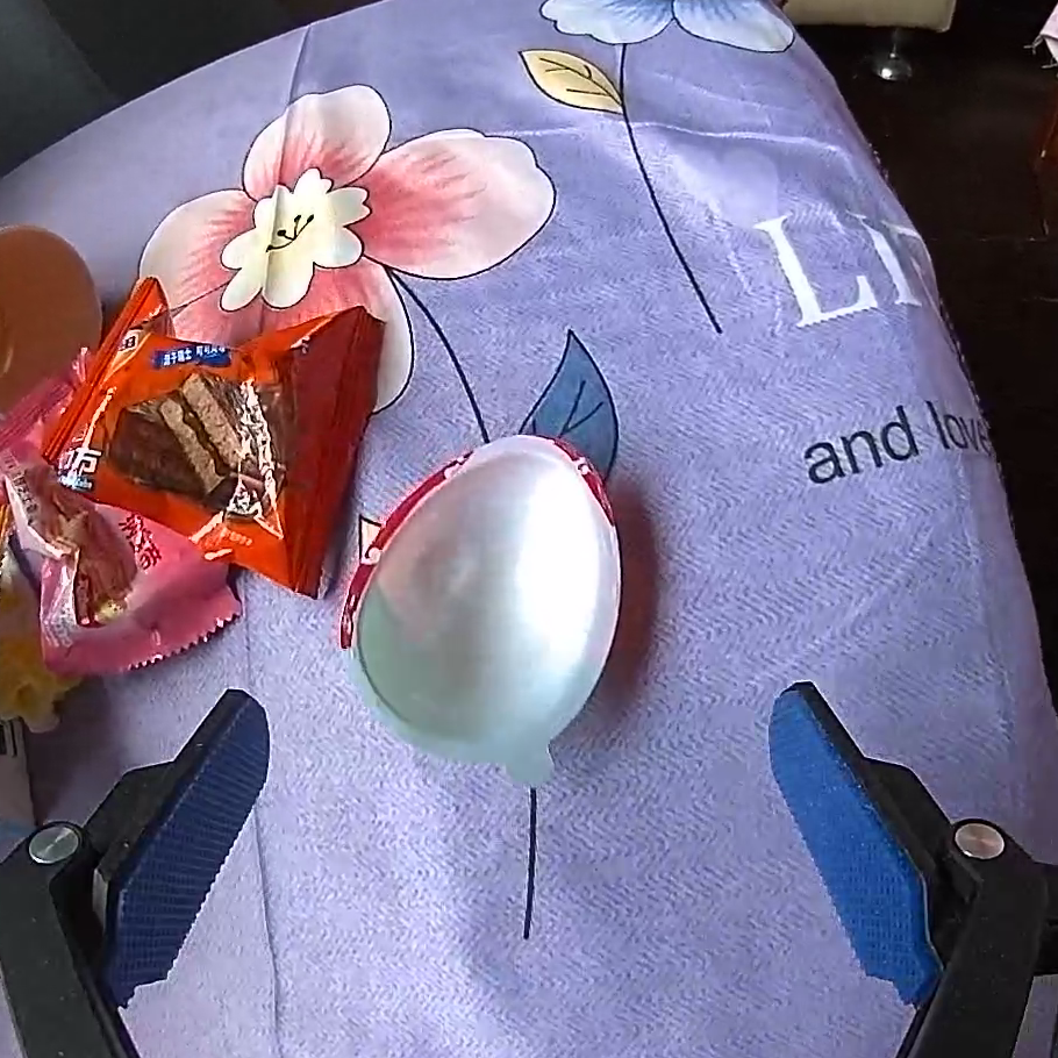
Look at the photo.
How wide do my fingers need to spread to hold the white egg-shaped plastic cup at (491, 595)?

I'd estimate 0.054 m.

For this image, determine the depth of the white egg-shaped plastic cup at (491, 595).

The camera is 0.167 m from the white egg-shaped plastic cup at (491, 595).

